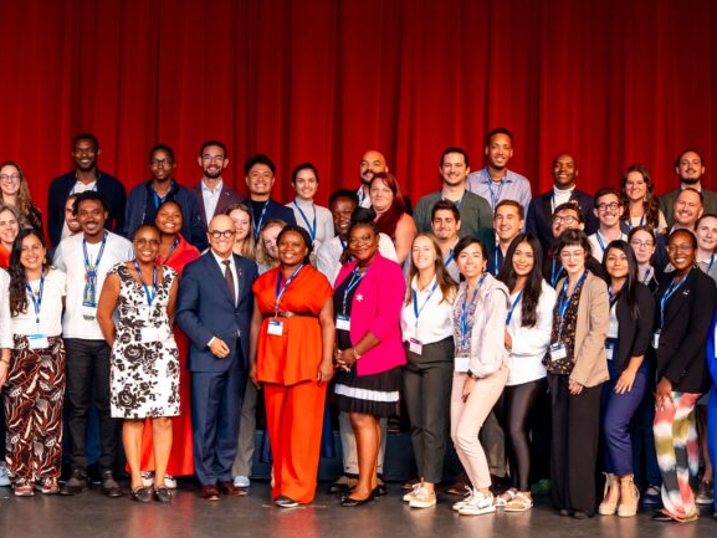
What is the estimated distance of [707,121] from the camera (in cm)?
869

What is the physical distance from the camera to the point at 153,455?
19.9 ft

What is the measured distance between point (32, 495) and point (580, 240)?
3127 mm

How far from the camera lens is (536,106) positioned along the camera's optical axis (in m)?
8.78

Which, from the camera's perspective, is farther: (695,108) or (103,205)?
(695,108)

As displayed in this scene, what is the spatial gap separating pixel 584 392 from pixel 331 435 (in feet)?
4.88

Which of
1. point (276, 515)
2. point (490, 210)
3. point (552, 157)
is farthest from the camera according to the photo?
point (552, 157)

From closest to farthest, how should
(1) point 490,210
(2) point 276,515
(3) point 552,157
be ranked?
(2) point 276,515, (1) point 490,210, (3) point 552,157

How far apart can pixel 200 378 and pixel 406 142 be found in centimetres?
337

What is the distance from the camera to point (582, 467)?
580 cm

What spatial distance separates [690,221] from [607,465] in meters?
1.59

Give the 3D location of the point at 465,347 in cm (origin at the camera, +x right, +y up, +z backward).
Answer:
(54, -40, -582)

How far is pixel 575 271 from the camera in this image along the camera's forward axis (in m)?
5.80

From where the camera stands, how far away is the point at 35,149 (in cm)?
860

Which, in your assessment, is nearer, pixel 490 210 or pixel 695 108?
pixel 490 210

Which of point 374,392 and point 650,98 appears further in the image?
point 650,98

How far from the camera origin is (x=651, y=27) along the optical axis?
28.5ft

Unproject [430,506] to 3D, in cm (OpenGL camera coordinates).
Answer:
(37, -123, -597)

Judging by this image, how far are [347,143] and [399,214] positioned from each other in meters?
2.26

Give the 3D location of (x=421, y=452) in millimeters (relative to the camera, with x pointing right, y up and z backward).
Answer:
(330, -960, -6014)

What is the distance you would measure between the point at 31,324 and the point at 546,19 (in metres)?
4.72

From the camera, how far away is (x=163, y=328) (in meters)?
5.84

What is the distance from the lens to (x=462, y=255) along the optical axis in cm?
582
